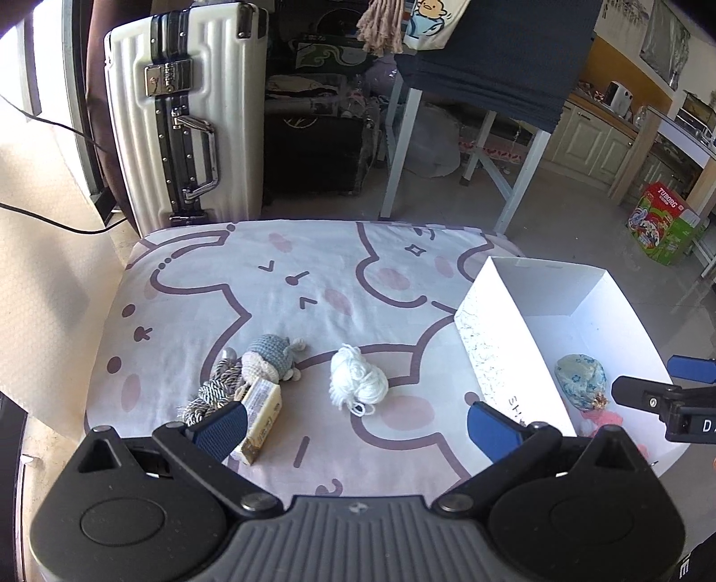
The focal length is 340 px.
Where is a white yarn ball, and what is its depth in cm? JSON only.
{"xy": [358, 376], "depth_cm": 32.4}
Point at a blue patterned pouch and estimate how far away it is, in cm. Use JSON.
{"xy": [580, 378], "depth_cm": 38.9}
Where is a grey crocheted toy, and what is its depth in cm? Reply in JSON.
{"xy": [273, 356], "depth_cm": 32.5}
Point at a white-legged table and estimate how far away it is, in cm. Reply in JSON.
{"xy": [406, 142], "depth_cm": 67.5}
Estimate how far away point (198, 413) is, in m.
0.282
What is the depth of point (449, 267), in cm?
52.7
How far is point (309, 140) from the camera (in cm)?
76.0
